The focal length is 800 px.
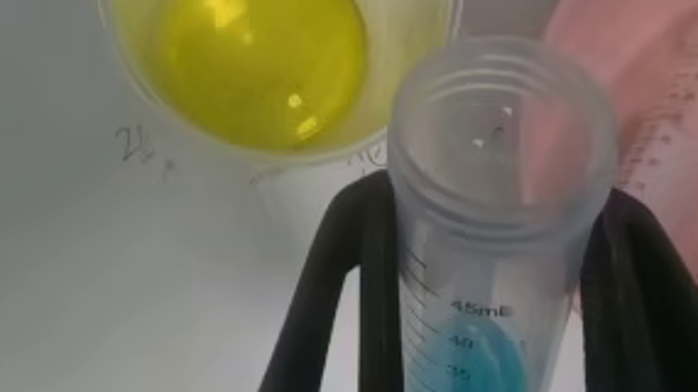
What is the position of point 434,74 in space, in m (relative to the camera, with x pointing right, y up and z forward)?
(0.013, 0.018, 0.121)

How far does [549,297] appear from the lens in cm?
11.9

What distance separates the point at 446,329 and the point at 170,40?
18.5 centimetres

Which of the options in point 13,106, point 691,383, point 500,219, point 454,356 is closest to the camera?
point 691,383

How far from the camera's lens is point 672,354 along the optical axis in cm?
8.8

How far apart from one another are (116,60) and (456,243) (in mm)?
196

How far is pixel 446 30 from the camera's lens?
282mm

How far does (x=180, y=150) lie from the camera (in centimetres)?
28.0

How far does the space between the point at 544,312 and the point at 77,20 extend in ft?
0.68

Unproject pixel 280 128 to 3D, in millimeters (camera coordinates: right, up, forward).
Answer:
(-23, 23, 281)

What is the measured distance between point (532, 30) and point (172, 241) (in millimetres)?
152

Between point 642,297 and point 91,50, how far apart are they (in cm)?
22.5

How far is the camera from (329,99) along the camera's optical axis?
0.28 m

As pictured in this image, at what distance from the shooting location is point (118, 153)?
10.89 inches

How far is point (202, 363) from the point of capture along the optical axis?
28.2 cm

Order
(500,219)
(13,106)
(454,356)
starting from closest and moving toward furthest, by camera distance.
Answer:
(500,219)
(454,356)
(13,106)

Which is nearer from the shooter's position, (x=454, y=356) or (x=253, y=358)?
(x=454, y=356)

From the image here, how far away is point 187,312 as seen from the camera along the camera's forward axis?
0.923 feet

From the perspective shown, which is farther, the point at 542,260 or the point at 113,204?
the point at 113,204

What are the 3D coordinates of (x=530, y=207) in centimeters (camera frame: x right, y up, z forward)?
(2.5, -0.2, 10.7)

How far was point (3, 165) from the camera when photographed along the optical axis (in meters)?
0.27

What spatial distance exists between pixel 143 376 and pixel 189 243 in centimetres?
4.9
